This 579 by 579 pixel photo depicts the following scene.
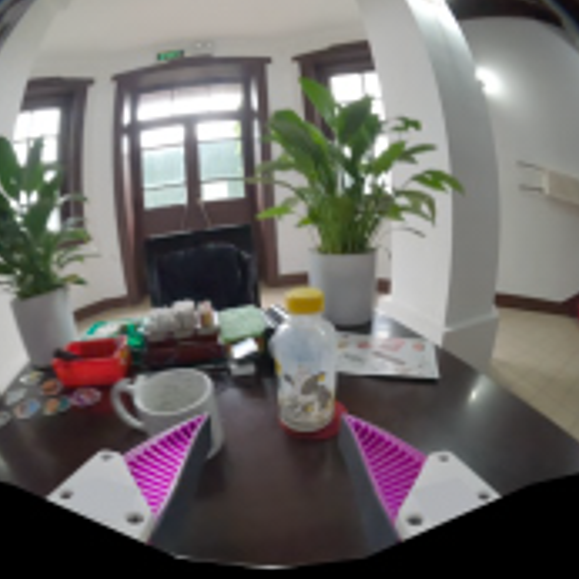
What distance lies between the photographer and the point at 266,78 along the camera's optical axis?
280.4 cm

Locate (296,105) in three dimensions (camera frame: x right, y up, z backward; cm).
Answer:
(11.2, 220.5, -299.9)

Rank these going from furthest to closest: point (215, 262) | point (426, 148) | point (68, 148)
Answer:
1. point (68, 148)
2. point (215, 262)
3. point (426, 148)

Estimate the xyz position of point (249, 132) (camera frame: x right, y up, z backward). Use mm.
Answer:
(-460, 1925, -3181)

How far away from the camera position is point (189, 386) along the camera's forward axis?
12.96 inches

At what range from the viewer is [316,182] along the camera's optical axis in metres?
0.59

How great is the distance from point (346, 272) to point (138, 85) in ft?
12.47

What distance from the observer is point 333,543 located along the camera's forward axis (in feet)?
0.57

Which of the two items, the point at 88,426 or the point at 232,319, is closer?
the point at 88,426

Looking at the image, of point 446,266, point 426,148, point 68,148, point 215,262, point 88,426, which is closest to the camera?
point 88,426

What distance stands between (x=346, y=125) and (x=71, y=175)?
11.183 feet

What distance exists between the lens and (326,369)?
299mm

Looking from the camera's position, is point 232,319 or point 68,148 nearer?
point 232,319

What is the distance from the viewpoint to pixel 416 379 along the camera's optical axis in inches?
16.32

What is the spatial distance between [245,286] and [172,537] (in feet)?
3.10

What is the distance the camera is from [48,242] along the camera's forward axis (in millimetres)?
461

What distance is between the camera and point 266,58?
270.2cm

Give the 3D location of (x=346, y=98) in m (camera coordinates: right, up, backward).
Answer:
(0.723, 2.324, -2.954)

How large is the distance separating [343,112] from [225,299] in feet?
2.34

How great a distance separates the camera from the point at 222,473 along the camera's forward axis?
0.26 meters

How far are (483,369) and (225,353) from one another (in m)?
1.55

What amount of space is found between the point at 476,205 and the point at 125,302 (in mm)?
3518

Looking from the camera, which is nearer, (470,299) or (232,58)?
(470,299)
